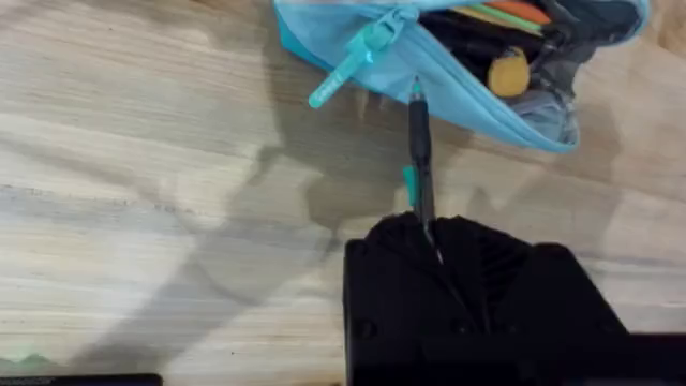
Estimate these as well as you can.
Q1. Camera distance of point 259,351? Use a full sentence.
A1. The camera is separated from point 259,351 by 35.1cm.

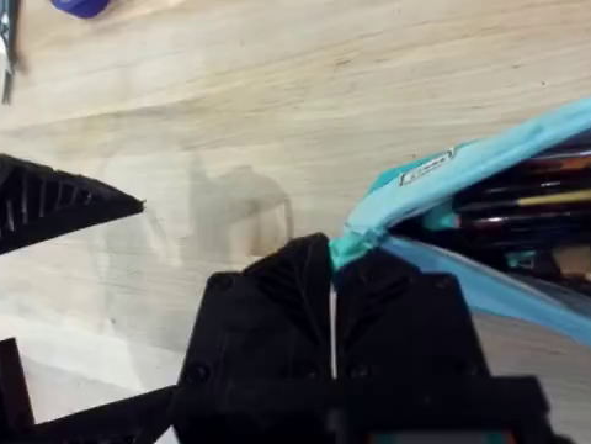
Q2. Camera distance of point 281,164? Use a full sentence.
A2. The camera is separated from point 281,164 by 36.0cm.

